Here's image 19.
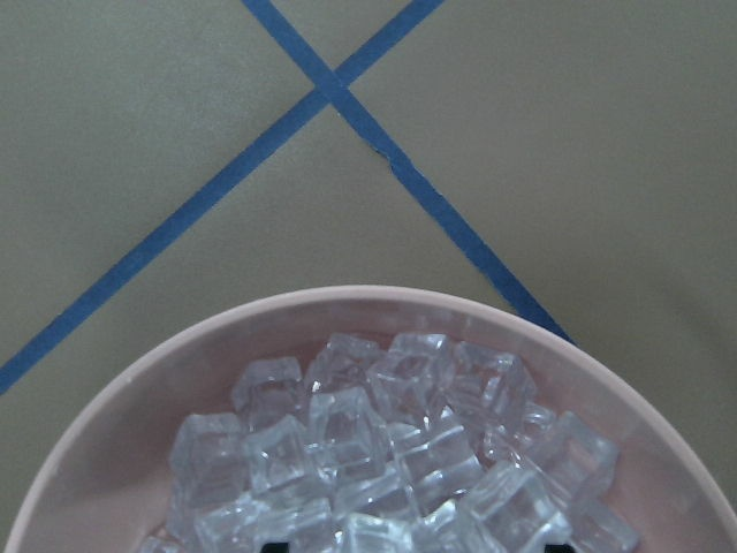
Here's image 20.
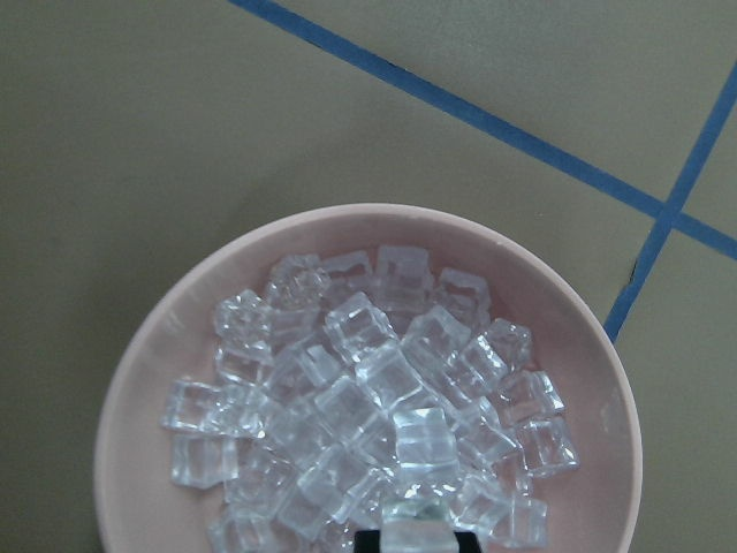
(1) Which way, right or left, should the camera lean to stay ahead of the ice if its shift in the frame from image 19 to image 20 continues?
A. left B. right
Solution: B
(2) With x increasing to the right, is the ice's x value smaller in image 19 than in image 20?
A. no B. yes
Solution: B
